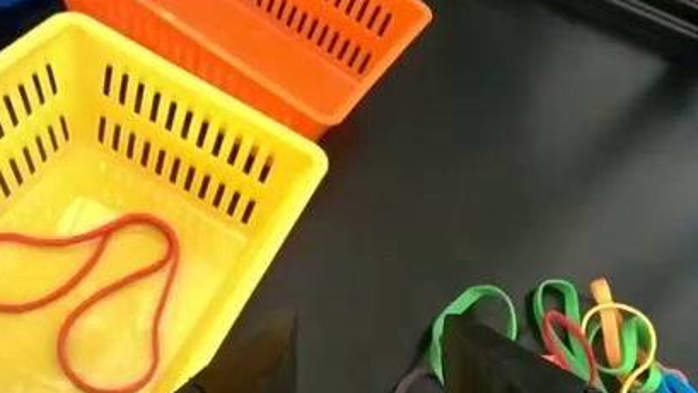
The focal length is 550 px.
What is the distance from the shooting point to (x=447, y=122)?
333 mm

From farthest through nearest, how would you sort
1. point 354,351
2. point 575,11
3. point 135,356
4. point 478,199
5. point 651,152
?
point 575,11 > point 651,152 > point 478,199 > point 354,351 > point 135,356

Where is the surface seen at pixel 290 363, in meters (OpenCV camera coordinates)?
(-0.010, 0.028, 0.090)

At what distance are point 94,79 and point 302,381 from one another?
0.468 feet

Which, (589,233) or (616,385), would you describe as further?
(589,233)

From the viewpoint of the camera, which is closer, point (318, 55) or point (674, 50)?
point (318, 55)

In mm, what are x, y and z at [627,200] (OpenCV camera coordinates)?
(172, 3, 351)

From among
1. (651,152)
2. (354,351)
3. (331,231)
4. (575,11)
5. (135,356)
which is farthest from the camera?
(575,11)

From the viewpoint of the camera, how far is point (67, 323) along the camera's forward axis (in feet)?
0.615

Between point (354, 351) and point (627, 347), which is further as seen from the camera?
point (627, 347)

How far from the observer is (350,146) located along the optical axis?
29.3cm

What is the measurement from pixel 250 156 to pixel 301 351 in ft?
0.267

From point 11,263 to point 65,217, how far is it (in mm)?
27

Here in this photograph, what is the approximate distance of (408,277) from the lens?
258 millimetres

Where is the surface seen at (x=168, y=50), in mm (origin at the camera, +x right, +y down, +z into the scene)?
(-75, -60, 231)

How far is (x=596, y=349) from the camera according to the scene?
0.269 meters

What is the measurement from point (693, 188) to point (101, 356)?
382 mm

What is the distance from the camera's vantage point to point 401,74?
0.344 metres

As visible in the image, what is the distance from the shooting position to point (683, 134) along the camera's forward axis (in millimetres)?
422

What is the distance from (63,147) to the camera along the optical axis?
0.732ft

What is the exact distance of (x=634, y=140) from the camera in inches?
15.45

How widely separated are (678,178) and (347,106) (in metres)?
0.277

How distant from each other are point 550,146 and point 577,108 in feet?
0.179
